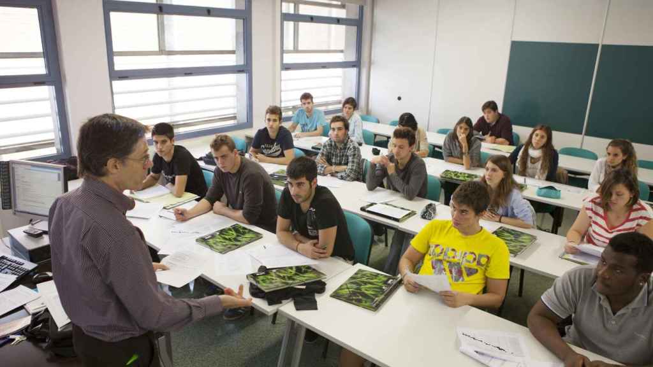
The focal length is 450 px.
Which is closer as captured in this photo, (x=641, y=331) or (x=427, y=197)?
(x=641, y=331)

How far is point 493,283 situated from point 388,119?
21.7 ft

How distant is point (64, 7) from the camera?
451 cm

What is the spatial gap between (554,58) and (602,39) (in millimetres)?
645

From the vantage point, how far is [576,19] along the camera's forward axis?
6438 millimetres

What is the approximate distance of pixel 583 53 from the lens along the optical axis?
6.48m

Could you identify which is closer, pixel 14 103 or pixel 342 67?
pixel 14 103

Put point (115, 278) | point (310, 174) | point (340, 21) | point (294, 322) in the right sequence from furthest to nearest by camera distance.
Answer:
point (340, 21)
point (310, 174)
point (294, 322)
point (115, 278)

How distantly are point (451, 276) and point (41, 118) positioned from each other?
4466 millimetres

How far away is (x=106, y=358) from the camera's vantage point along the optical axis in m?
1.65

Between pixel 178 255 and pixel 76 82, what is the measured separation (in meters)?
3.00

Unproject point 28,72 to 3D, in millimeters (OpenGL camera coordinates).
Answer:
(-2945, 1093, -4488)

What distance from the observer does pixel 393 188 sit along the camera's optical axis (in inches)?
166

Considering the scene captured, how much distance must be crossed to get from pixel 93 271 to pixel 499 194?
2.90 metres

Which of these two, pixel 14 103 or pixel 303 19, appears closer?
pixel 14 103

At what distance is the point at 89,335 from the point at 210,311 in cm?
45

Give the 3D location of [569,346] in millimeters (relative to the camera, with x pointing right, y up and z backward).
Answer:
(1073, -719, -2004)

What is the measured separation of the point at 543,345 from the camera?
2029 millimetres

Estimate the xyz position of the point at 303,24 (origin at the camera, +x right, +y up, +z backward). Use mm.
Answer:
(-393, 2689, -7680)

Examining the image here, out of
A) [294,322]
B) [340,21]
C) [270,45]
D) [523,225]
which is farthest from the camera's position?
[340,21]

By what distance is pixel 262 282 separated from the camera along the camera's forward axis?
240 cm

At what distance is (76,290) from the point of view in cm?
156

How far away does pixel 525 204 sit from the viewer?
11.5 feet
